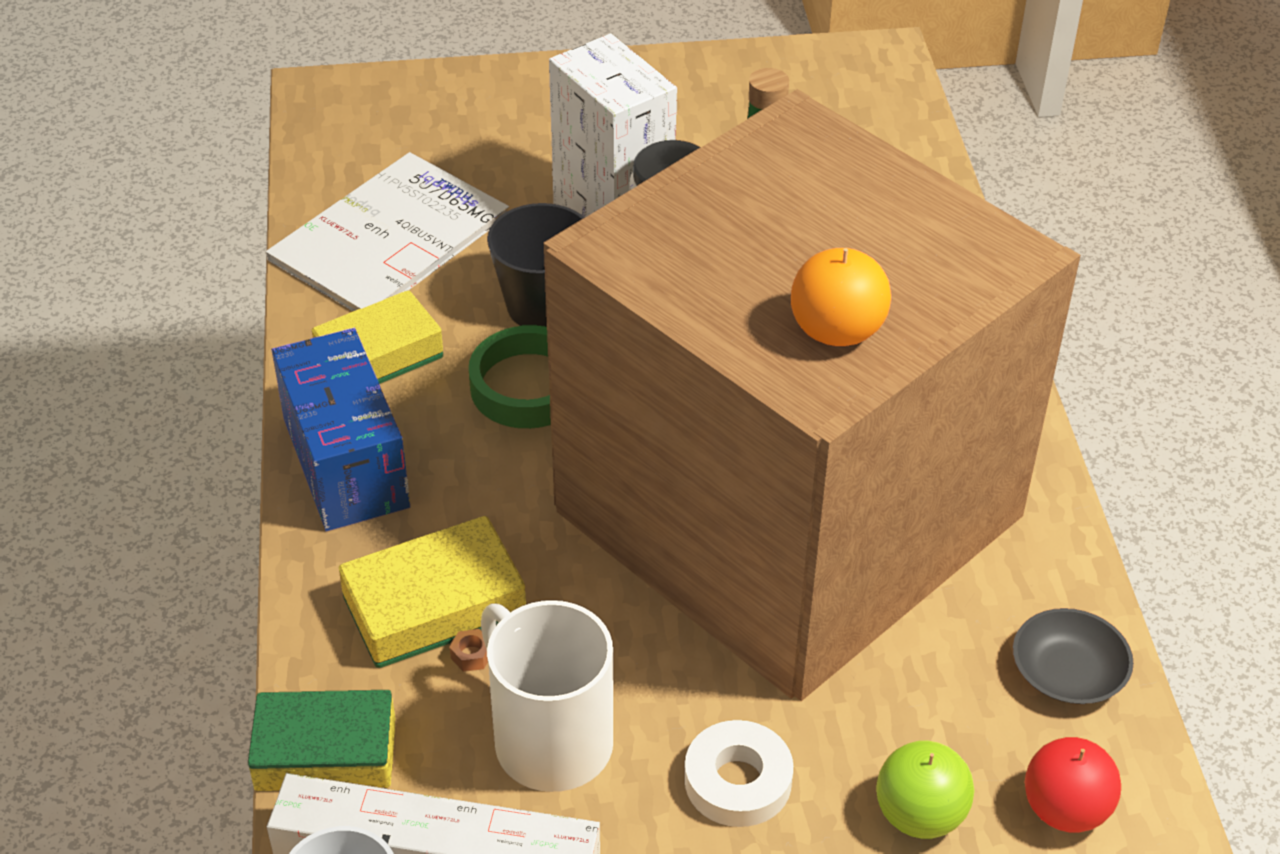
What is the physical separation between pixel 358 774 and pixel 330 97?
77.5cm

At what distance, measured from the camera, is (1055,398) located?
155.3cm

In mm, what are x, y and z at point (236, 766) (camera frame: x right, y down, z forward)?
(-445, 374, 2142)

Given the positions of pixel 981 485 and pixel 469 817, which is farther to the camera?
pixel 981 485

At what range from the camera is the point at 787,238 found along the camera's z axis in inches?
50.79

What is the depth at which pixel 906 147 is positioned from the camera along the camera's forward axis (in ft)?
5.835

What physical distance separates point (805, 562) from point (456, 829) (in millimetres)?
278

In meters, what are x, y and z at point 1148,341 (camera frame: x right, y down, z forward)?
(0.687, -0.115, 2.625)

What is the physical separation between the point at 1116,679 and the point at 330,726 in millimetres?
539

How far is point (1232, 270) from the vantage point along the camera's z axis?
2727mm

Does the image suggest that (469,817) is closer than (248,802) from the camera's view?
Yes

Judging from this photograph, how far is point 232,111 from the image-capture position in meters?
2.972

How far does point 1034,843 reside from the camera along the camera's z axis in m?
1.267

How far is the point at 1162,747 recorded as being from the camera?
1320mm

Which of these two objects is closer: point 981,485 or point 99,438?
point 981,485

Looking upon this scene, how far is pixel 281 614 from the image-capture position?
1396 mm

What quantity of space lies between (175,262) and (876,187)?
5.314 feet
